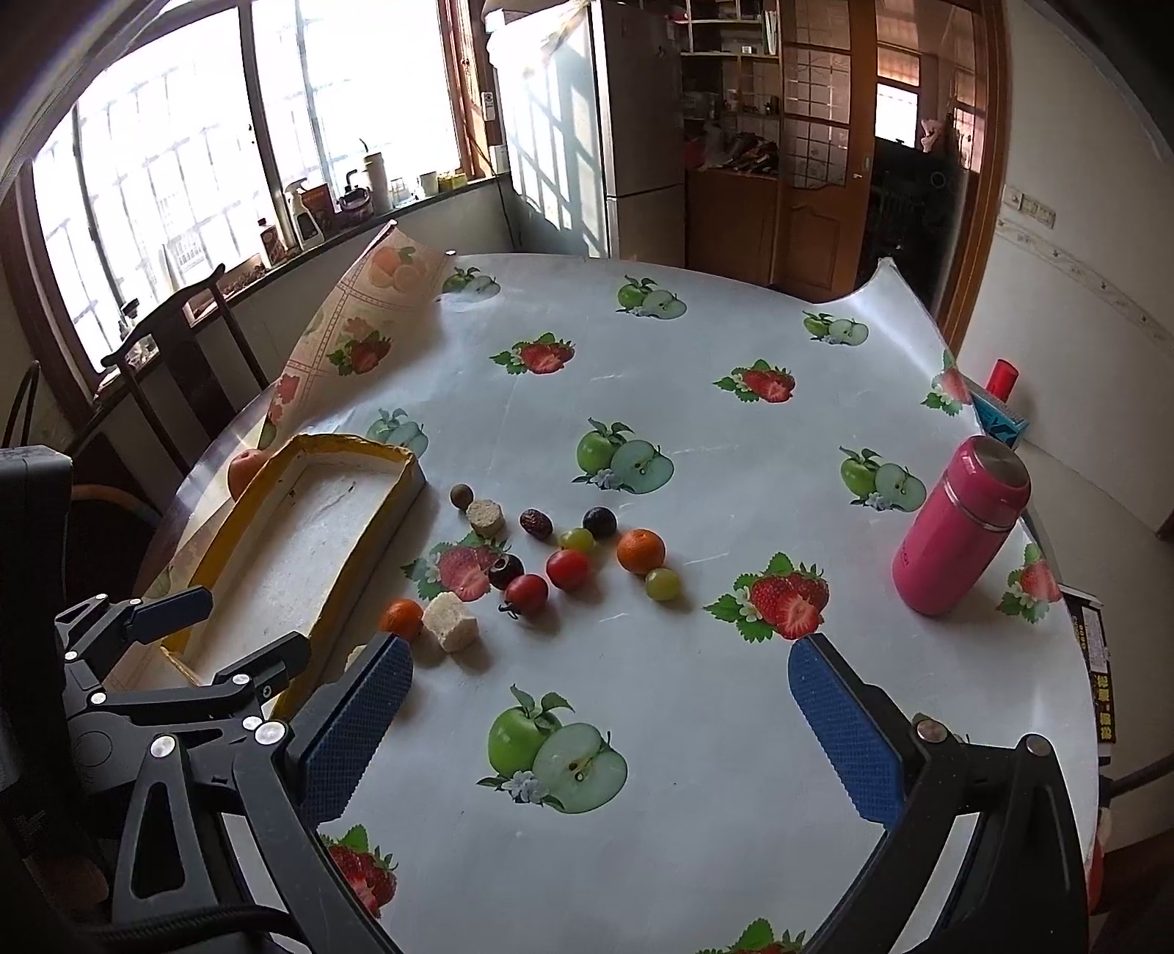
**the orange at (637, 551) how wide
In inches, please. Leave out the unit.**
1.4

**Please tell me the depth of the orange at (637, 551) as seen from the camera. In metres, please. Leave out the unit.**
0.328

